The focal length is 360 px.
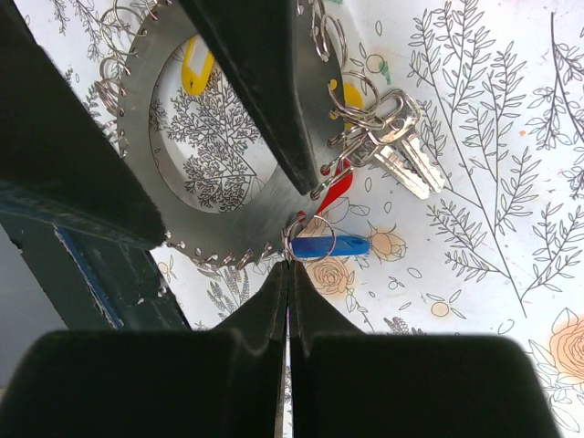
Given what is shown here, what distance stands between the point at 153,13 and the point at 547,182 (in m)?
0.207

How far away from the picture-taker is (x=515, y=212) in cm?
16.8

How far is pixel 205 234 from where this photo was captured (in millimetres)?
187

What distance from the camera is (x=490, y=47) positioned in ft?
0.488

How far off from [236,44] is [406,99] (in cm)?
12.8

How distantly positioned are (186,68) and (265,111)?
0.458ft

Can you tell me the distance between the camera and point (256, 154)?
0.197m

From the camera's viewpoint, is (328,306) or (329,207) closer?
(328,306)

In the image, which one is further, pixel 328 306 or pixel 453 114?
pixel 453 114

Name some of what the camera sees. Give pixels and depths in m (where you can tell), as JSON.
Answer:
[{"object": "blue key", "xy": [327, 245], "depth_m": 0.176}, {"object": "keyring", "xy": [229, 214]}, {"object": "red key", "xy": [336, 187], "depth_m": 0.173}, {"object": "yellow key", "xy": [194, 64], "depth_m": 0.185}]

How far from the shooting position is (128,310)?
0.275 m

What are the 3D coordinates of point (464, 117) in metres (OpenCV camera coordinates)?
(0.077, -0.048, 0.161)

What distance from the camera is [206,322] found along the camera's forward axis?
0.828ft

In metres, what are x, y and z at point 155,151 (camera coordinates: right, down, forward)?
(-0.080, -0.042, 0.210)

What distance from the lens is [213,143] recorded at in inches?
7.97

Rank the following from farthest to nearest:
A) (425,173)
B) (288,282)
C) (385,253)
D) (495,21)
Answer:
(385,253) > (425,173) > (495,21) > (288,282)

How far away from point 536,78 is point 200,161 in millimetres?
169

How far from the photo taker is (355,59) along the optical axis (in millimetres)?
166
